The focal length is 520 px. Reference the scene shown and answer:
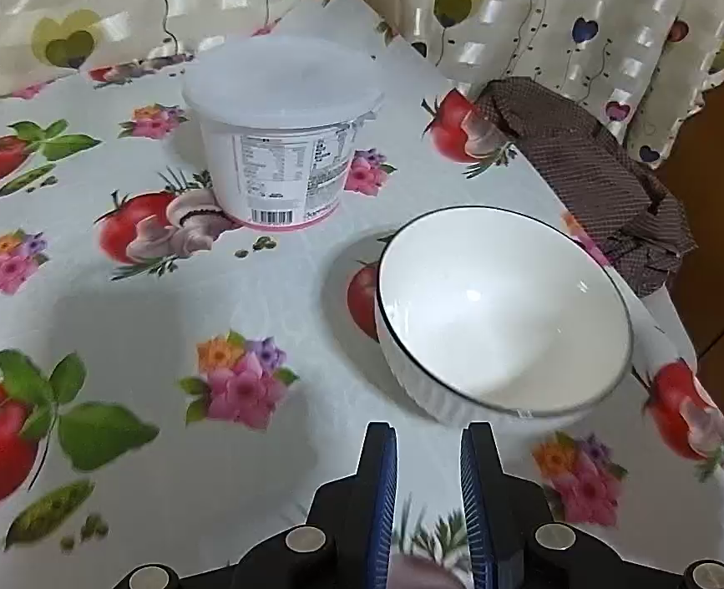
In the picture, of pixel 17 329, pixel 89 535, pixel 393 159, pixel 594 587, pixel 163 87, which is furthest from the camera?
pixel 163 87

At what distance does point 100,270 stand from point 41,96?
0.854 ft

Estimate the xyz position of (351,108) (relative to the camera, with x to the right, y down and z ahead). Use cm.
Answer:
(-0.7, -9.6, 25.4)

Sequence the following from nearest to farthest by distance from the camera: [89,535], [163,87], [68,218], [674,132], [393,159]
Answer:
[89,535] → [68,218] → [393,159] → [163,87] → [674,132]

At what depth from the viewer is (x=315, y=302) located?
0.282 metres

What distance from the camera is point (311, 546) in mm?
77

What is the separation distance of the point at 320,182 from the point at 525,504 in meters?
0.238

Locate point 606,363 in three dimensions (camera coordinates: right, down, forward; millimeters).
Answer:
(109, 31, 211)

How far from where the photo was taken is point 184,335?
0.845ft

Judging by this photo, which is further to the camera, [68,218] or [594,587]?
[68,218]

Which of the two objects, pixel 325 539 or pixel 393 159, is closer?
pixel 325 539

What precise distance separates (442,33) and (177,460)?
54.1 cm

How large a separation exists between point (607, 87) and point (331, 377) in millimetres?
727

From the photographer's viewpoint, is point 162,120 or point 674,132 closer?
point 162,120

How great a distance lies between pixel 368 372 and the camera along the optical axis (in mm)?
257

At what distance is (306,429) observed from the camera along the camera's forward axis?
23.3cm

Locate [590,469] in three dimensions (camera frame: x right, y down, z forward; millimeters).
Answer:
(115, 89, 231)

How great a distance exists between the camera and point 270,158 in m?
0.265

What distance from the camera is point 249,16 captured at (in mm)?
460

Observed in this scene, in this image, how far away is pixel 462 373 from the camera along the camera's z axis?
0.261m

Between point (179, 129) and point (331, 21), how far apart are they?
185 mm

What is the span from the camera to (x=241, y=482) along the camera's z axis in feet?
0.698

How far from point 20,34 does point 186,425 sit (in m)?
0.396
